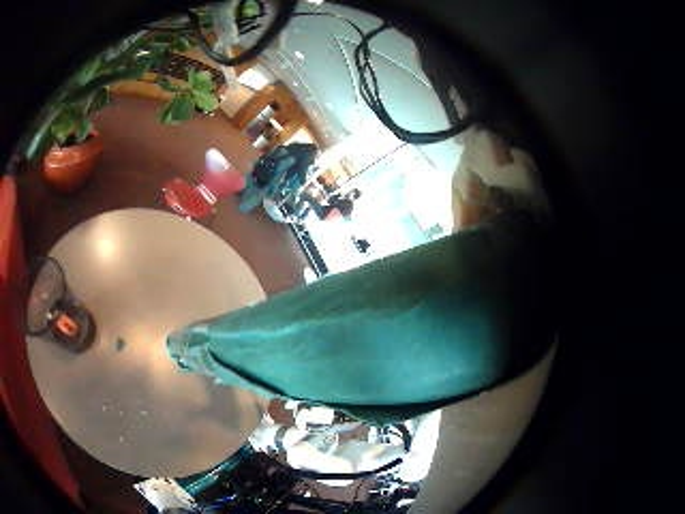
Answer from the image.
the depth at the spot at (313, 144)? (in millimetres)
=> 1840
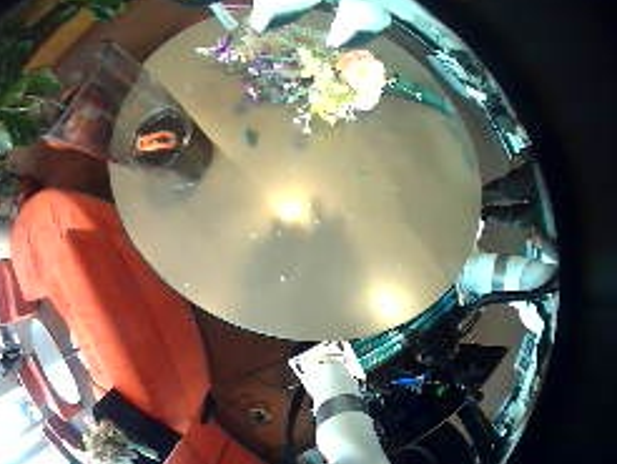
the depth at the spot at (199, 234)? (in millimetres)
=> 292
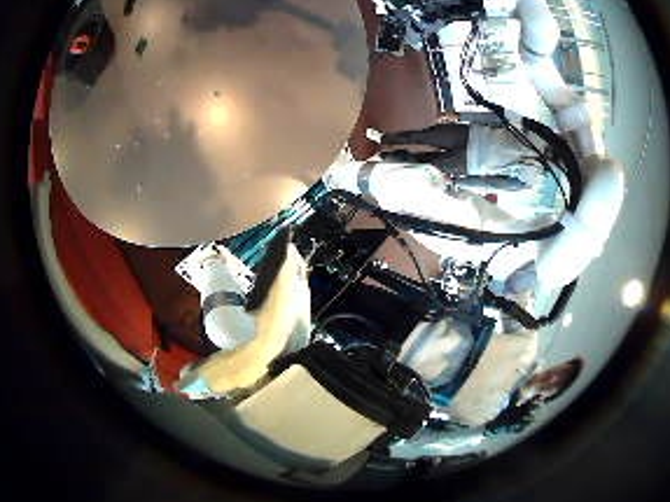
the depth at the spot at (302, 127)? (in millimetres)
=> 314
